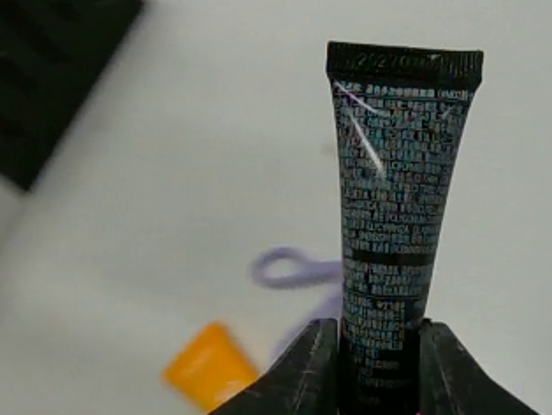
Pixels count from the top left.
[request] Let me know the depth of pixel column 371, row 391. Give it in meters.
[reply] 0.134 meters.
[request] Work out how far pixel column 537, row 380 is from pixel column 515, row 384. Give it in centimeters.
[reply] 1.2 centimeters.
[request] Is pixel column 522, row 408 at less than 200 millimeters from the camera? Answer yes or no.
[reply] Yes.
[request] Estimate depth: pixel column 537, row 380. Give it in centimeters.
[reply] 33.4 centimeters.
